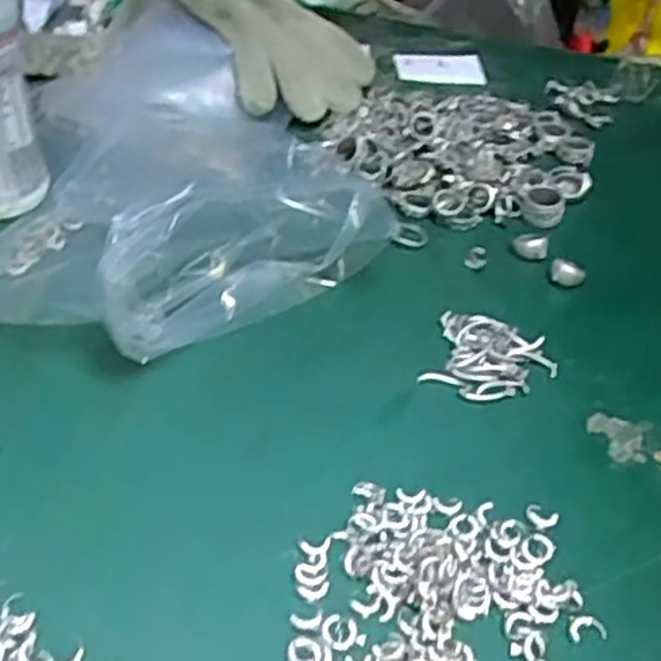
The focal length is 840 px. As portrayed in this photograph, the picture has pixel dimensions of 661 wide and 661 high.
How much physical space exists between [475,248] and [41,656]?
0.35 m

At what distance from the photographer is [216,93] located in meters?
0.64

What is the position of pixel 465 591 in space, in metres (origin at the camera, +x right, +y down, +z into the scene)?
(0.059, 0.114, 0.367)

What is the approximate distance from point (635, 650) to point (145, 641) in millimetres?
206

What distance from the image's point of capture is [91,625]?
34.4 cm

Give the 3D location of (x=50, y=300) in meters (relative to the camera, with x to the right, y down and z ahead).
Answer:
(-0.155, -0.016, 0.461)

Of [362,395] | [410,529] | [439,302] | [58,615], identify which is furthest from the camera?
[439,302]

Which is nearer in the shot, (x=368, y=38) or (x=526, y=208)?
(x=526, y=208)

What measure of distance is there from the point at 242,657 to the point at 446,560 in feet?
0.32

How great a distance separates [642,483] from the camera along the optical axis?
0.42 metres

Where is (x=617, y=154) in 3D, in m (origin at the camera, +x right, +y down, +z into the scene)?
(0.222, -0.136, 0.655)

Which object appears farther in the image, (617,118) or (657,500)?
(617,118)

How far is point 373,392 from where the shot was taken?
18.01 inches

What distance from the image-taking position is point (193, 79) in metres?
0.64

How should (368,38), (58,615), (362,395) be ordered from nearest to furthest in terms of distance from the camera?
(58,615) → (362,395) → (368,38)

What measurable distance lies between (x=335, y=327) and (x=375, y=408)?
0.214ft

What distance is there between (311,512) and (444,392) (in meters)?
0.11

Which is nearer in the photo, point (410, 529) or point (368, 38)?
point (410, 529)

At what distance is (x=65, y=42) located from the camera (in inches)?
26.52

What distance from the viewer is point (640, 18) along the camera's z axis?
1.51 m

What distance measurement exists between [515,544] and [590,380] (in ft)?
0.41

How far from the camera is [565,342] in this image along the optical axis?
487 mm

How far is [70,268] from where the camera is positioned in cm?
49.0
